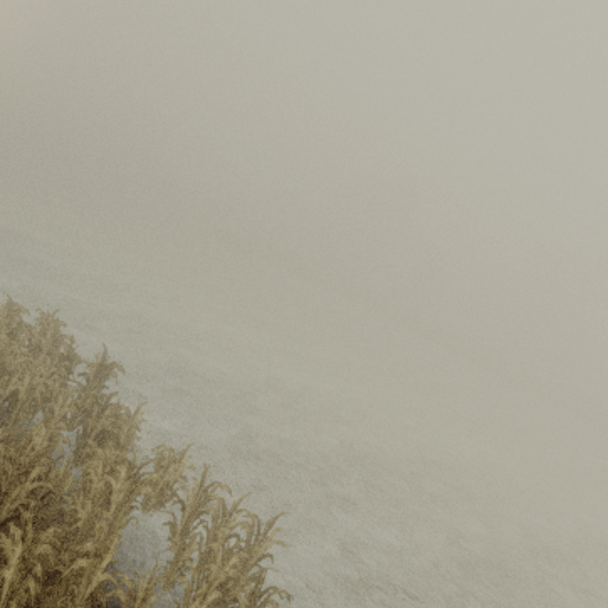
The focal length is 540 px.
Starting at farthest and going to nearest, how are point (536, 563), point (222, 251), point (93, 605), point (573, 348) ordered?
point (573, 348) → point (222, 251) → point (536, 563) → point (93, 605)

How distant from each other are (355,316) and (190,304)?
30204 mm

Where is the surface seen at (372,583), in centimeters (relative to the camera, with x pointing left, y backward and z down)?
(-153, -1353, 661)

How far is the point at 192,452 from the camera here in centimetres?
1526

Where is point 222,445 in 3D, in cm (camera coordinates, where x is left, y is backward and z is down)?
(254, -1648, 427)

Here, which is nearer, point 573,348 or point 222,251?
point 222,251

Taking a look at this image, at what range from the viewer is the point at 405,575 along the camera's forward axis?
47.8ft

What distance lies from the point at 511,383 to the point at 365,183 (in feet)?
107

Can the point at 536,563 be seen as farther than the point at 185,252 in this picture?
No

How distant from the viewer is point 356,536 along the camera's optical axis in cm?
1523

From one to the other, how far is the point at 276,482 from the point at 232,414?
3.84 metres

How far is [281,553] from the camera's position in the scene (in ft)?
42.4

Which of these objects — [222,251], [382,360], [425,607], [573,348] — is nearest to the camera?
[425,607]

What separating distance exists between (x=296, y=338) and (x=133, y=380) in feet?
64.1

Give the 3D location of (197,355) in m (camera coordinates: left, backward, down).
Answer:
(4.78, -23.53, 2.22)

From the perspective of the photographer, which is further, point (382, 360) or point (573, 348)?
point (573, 348)

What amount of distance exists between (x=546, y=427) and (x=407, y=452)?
88.7ft

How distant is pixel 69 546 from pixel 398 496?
12471 millimetres

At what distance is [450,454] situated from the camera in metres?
26.7
